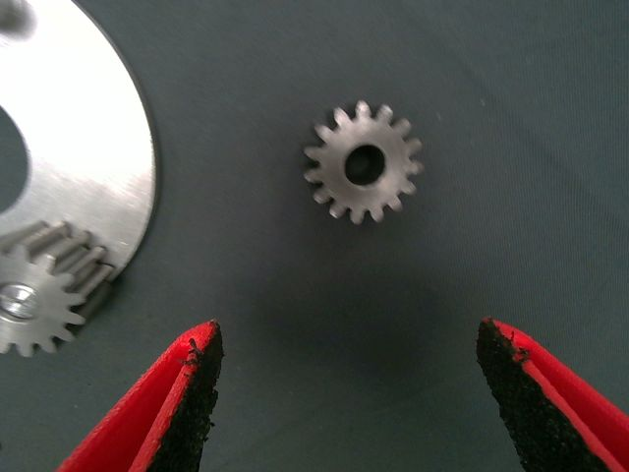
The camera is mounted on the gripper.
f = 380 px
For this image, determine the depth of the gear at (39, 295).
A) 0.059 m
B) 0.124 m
B
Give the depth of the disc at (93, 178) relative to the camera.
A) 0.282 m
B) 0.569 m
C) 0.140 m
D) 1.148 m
C
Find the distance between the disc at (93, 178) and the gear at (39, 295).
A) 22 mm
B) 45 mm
B
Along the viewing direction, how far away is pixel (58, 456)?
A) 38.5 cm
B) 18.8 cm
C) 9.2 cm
B
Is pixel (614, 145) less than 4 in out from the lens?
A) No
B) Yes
A
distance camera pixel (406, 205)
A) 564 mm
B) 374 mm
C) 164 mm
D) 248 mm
C
